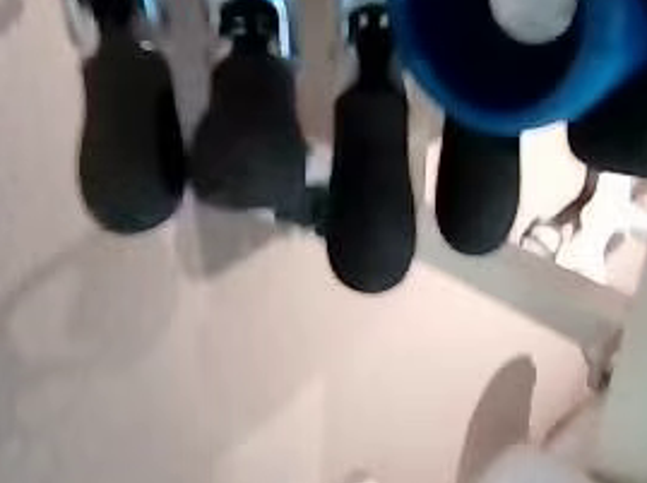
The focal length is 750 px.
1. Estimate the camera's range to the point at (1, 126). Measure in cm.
58 cm
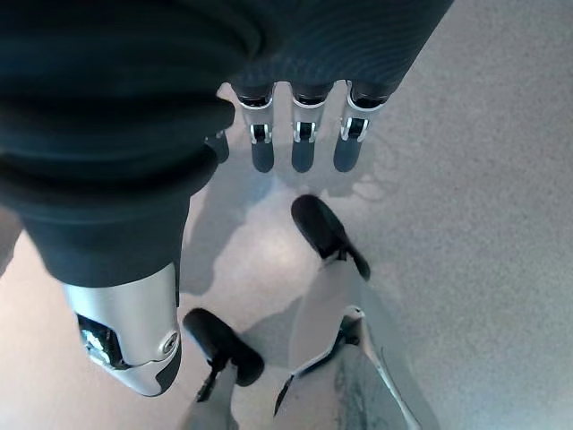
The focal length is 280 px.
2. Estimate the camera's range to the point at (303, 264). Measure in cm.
55 cm
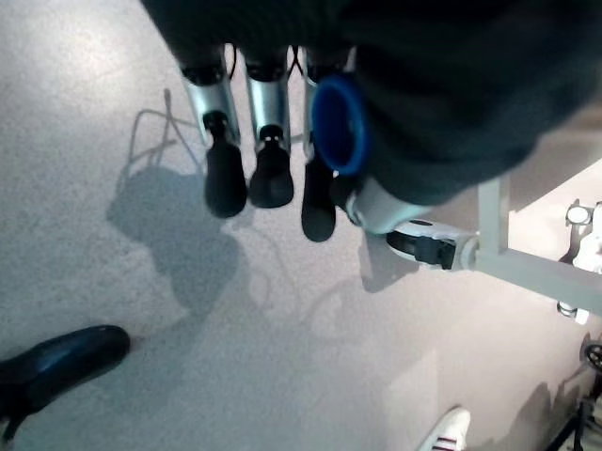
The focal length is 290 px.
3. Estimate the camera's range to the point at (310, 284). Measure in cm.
54 cm
